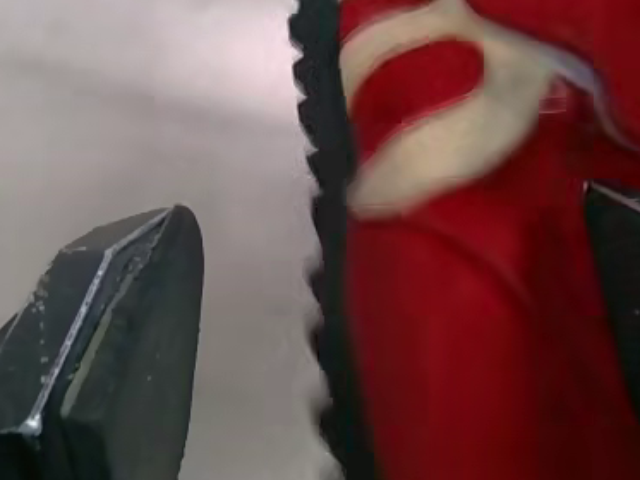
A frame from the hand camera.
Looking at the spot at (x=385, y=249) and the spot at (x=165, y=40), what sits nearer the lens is the spot at (x=385, y=249).
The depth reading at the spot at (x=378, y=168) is 10.1 cm.
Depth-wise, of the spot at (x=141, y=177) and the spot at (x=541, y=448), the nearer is the spot at (x=541, y=448).
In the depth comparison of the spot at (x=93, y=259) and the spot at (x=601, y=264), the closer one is the spot at (x=93, y=259).
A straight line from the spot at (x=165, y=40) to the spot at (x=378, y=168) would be 24.2 cm long.
